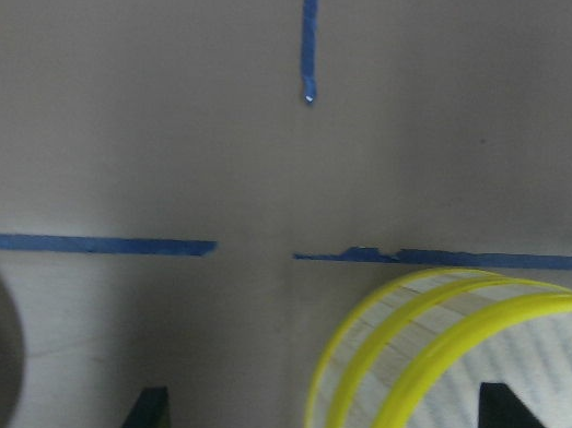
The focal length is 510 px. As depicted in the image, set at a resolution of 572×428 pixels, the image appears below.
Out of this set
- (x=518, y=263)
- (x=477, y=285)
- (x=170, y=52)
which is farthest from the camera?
(x=518, y=263)

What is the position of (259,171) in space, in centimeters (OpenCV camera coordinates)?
(-1.8, -2.9, 35.3)

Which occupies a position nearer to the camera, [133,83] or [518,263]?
[133,83]

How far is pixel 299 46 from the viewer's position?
1.169 feet

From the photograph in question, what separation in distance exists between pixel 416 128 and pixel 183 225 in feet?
0.590

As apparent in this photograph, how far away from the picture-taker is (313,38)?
358 millimetres

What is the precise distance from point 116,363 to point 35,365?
51 millimetres

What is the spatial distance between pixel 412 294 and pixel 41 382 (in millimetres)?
251

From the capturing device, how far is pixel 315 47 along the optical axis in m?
0.358

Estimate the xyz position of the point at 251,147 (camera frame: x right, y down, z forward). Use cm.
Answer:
(-2.4, -4.6, 35.2)

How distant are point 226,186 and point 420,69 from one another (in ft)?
0.536

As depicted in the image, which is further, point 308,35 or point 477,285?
point 308,35

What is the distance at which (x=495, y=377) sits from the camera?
11.16 inches

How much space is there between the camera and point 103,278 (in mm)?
337

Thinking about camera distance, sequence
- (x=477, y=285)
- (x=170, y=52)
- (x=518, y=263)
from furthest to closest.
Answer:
1. (x=518, y=263)
2. (x=170, y=52)
3. (x=477, y=285)

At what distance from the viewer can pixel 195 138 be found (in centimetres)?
34.7

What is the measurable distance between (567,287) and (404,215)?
5.46 inches

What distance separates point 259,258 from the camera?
352 millimetres

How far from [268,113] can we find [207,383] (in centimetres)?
19.2

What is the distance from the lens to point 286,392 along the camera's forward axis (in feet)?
1.163

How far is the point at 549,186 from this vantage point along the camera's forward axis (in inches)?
15.03

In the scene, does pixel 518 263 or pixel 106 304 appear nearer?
pixel 106 304

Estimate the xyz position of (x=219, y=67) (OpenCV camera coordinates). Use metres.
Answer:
(-0.046, -0.101, 0.349)
